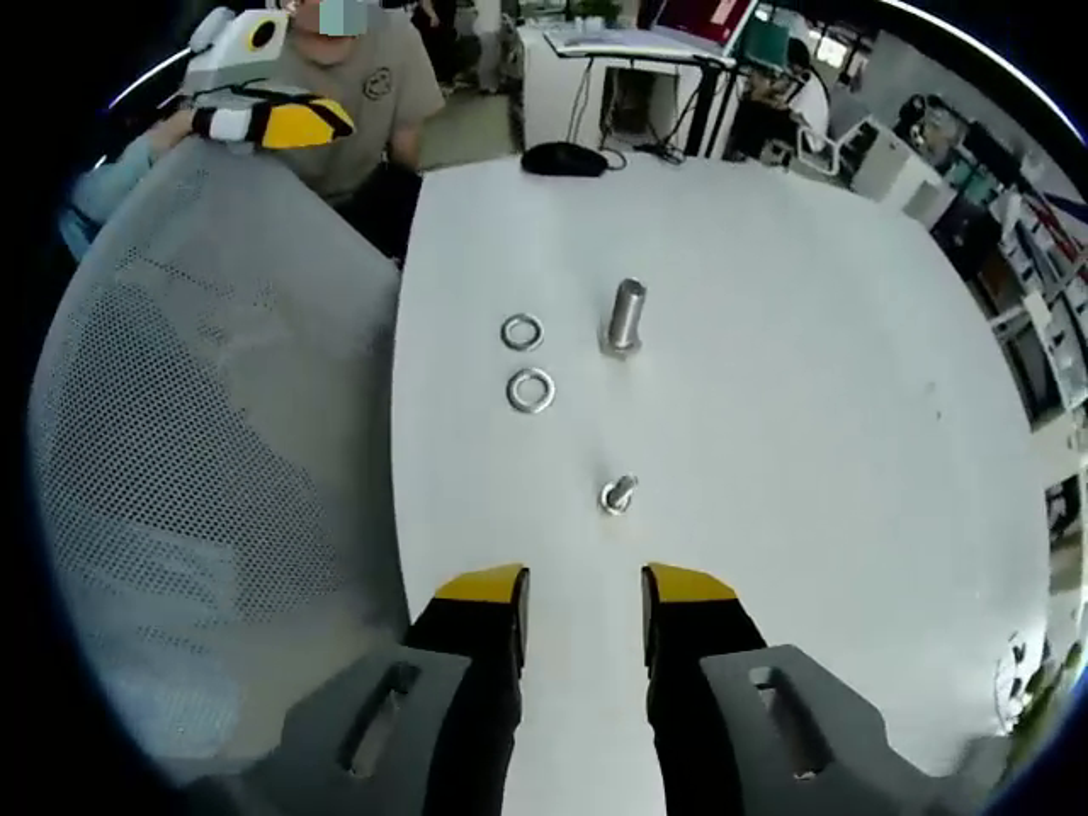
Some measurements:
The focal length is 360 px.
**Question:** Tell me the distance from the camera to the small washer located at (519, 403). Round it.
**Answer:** approximately 26cm

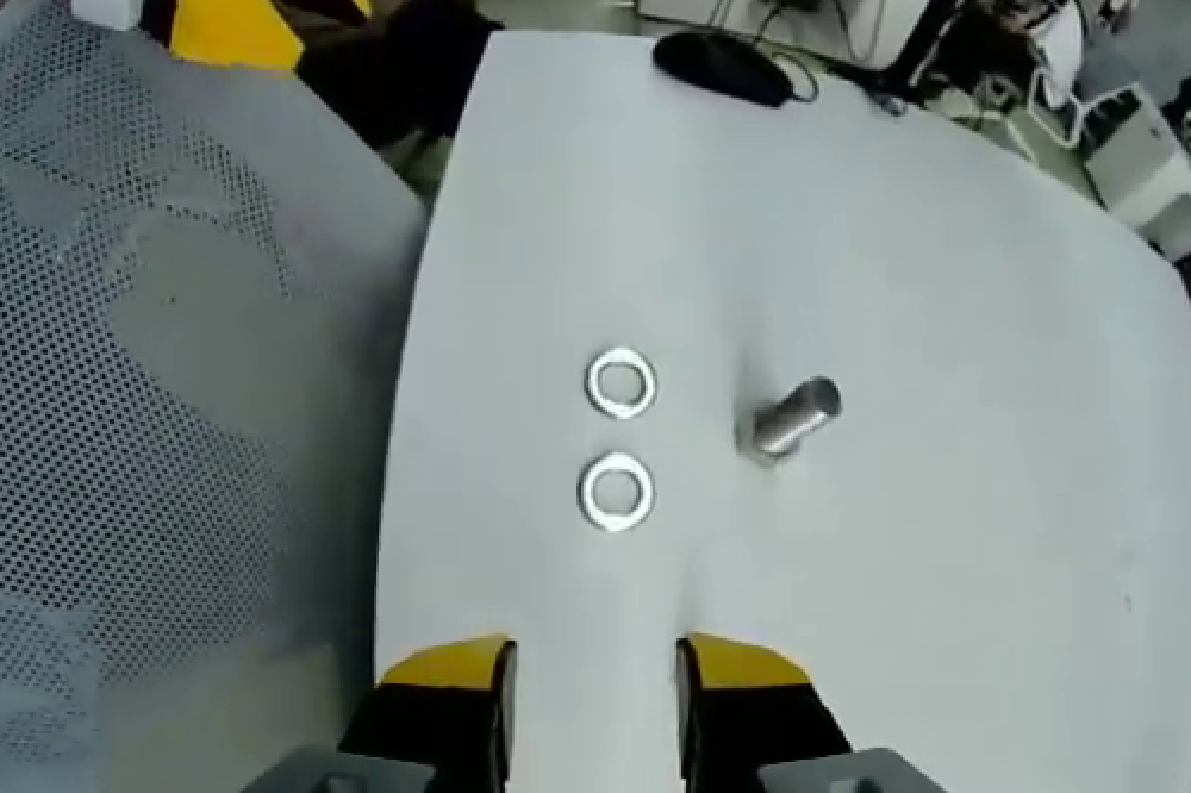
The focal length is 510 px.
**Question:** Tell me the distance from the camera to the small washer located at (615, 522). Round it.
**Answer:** approximately 23cm

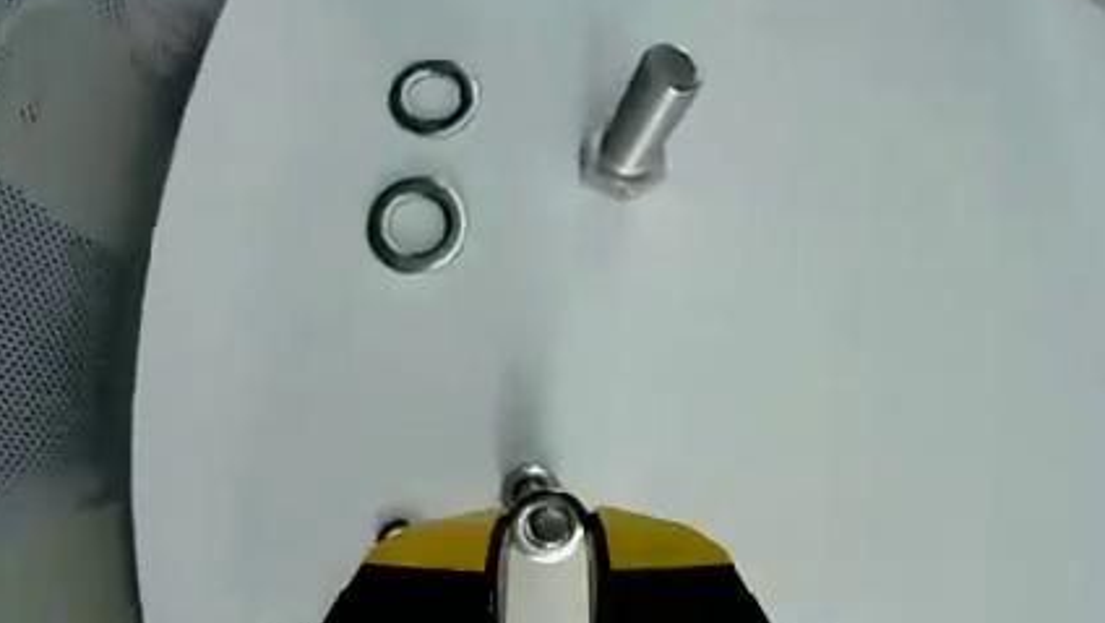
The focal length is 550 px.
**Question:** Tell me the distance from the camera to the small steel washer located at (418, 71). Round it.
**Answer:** approximately 21cm

